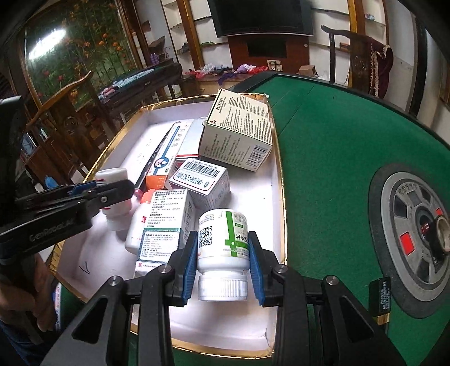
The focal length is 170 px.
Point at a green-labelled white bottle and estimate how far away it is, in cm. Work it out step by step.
Pixel: (224, 245)
Edge pixels: (197, 255), (249, 255)
Size in the image = 249 − 197 = 52 px
Actual size ≈ 3.1 cm
Distance = focal length × actual size / size in the image = 170 × 3.1 / 52 = 10.1 cm
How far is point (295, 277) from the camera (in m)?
0.070
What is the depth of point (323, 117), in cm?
26.7
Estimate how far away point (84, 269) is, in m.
0.142
